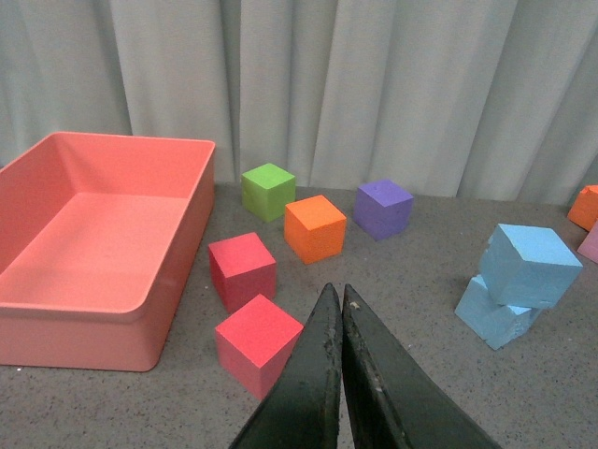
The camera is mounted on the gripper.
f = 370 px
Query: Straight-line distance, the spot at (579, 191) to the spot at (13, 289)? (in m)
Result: Measured point to point, the spot at (579, 191) and the spot at (13, 289) are 0.891 metres apart.
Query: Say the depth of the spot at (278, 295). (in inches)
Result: From where the picture was taken, the spot at (278, 295) is about 18.0 inches away.
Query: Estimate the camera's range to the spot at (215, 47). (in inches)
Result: From the lens, the spot at (215, 47) is about 21.2 inches away.
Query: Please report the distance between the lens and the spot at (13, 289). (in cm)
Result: The camera is separated from the spot at (13, 289) by 43.7 centimetres.
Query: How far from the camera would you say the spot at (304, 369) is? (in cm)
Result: The spot at (304, 369) lies at roughly 6.8 centimetres from the camera.
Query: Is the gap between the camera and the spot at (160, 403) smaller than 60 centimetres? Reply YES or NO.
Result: YES
